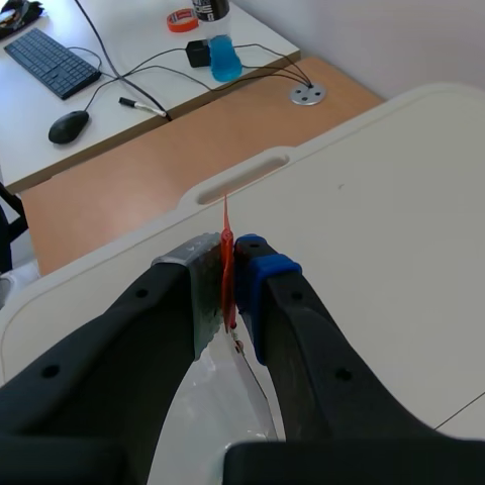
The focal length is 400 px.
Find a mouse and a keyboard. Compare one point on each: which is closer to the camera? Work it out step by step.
Mouse: pixel (67, 128), depth ≈ 84.0 cm
Keyboard: pixel (63, 71), depth ≈ 100.9 cm
Comparison: 84.0 < 100.9
Answer: mouse
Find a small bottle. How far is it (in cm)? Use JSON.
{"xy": [224, 65], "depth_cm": 89.3}
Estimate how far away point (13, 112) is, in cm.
95.2
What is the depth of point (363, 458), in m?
0.04
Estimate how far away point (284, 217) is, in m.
0.36
